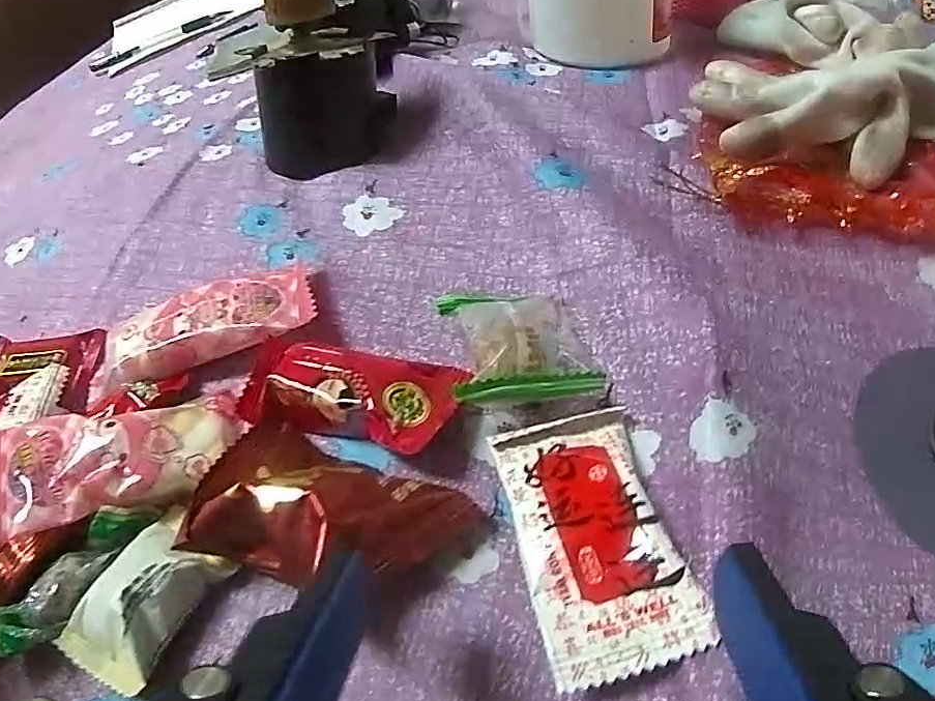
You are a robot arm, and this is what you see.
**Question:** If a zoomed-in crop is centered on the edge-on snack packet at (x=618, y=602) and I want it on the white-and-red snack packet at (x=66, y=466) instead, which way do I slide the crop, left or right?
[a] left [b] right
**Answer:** [a]

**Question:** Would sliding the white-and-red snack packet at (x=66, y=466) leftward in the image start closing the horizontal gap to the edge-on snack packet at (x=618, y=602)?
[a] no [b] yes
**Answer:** [a]

